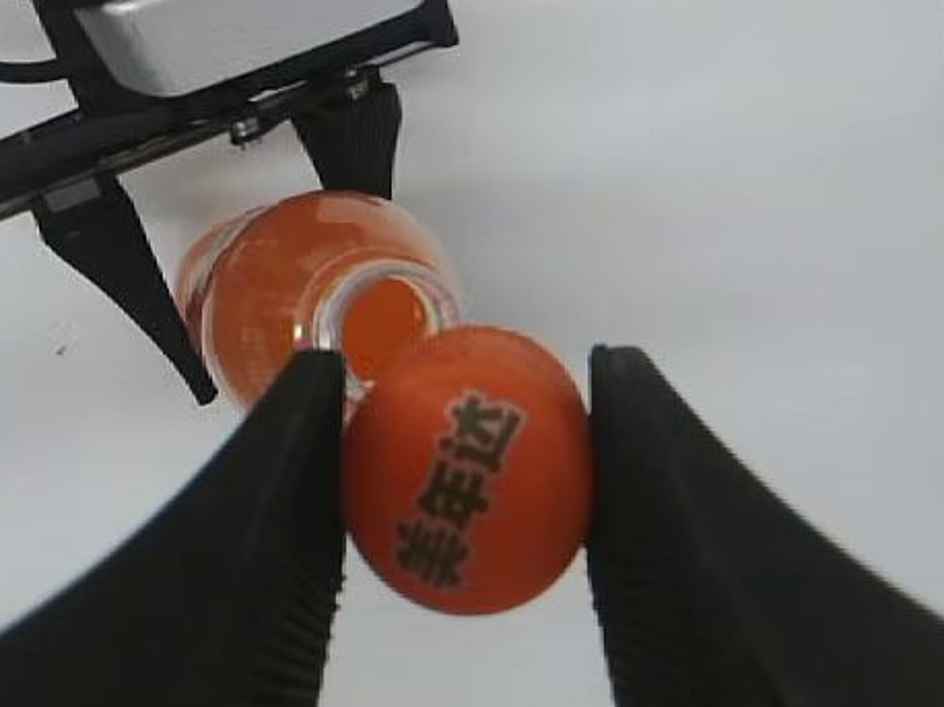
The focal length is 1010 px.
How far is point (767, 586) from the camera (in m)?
0.07
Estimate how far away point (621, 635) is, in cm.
10.0
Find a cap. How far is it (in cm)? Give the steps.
Position in the image: (466, 468)
Edge pixels: (466, 324), (466, 615)
Apparent size = 615 - 324 = 291 px
Actual size: about 3.2 cm
Distance = focal length * actual size / apparent size = 1010 * 3.2 / 291 = 11.1 cm
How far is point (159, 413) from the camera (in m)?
0.39
